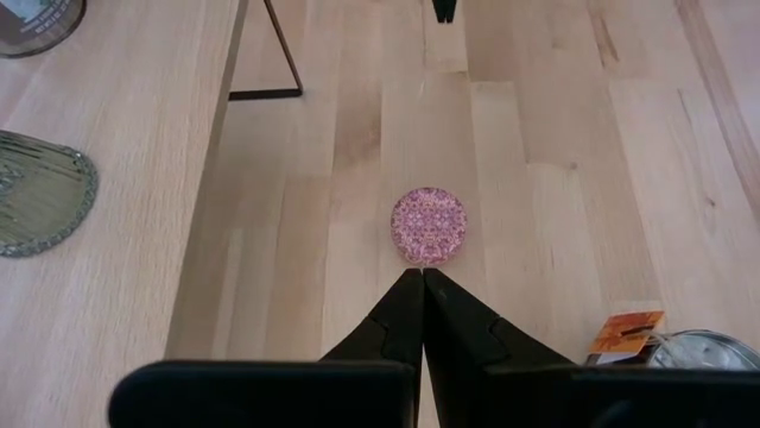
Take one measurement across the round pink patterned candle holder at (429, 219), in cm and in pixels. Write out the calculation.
True span ≈ 6.0 cm
Edges: (392, 227), (466, 227)
Apparent span = 466 − 392 = 74 px
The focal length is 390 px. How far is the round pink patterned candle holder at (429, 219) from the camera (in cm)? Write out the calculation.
Distance = focal length × true span / apparent span = 390 × 6.0 / 74 = 31.6 cm
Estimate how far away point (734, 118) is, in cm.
37.3
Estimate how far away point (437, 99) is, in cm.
40.5
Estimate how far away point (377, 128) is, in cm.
39.6
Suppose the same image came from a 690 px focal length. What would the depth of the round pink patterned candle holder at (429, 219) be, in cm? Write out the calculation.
Distance = focal length × true span / apparent span = 690 × 6.0 / 74 = 55.9 cm
